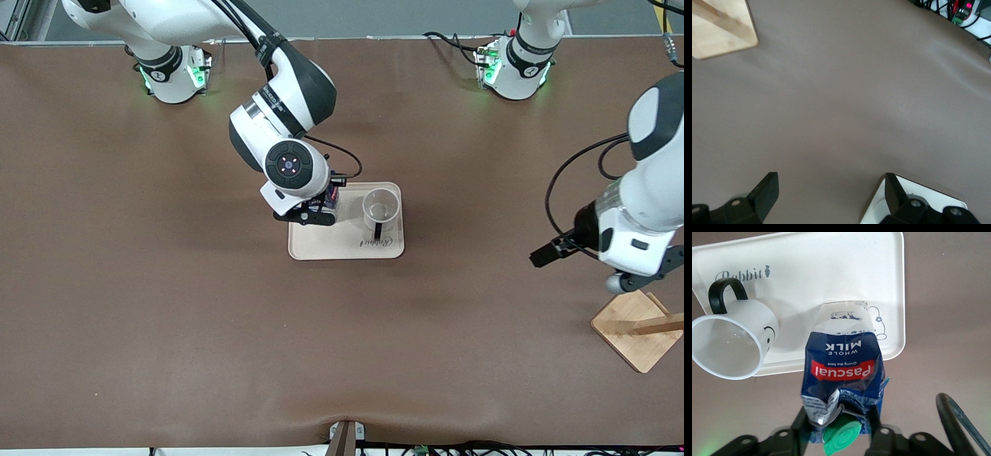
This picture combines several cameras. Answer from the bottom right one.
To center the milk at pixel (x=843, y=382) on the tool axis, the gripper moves 0.2 inches to the right and 1.4 inches up.
